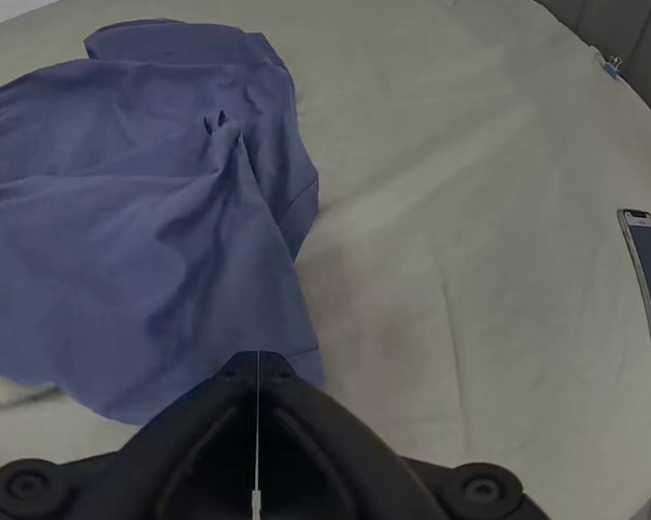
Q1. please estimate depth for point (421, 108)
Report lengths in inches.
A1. 10.5 in or so.

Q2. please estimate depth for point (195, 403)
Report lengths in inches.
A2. 3.0 in or so.

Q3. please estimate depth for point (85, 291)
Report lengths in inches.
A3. 6.2 in or so.

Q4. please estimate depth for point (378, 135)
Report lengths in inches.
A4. 9.7 in or so.

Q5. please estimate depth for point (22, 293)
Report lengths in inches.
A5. 5.8 in or so.

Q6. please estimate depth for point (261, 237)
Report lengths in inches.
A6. 7.0 in or so.

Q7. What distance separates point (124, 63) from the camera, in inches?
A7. Depth: 8.9 in.

